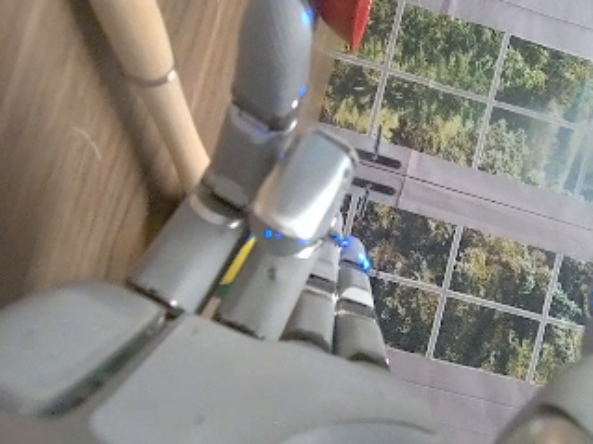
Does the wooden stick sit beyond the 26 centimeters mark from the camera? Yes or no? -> no
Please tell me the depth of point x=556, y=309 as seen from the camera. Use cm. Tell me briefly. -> Approximately 69.6 centimeters.
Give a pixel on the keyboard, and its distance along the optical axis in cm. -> This image doesn't seem to have a keyboard in it.
